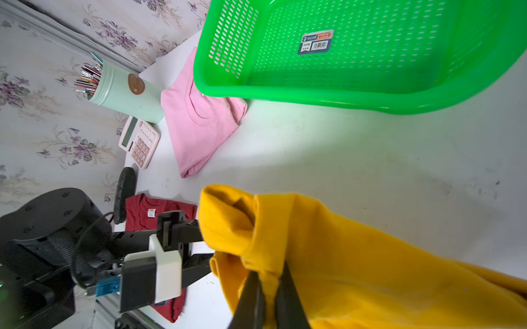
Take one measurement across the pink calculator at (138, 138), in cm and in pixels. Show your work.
True span ≈ 10.9 cm
Edge pixels: (131, 155), (146, 122)
Apparent span = √((146 - 131)² + (155 - 122)²) = 36 px
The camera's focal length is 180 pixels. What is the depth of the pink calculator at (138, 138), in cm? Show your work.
Distance = focal length × true span / apparent span = 180 × 10.9 / 36 = 54.5 cm
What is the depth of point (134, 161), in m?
0.558
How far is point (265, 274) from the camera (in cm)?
7.2
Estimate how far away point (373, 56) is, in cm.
24.8
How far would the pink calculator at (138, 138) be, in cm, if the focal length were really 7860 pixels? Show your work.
Distance = focal length × true span / apparent span = 7860 × 10.9 / 36 = 2379.8 cm
